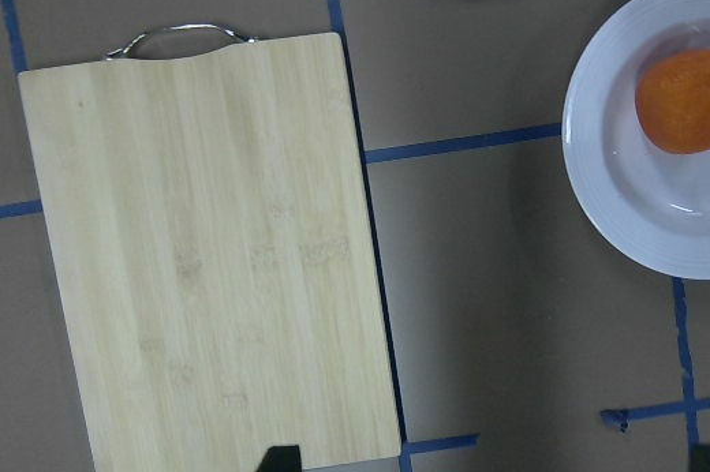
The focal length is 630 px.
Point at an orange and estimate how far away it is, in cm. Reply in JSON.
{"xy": [692, 94], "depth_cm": 43.2}
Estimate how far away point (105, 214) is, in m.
0.484
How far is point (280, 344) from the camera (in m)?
0.498
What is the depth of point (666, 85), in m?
0.440
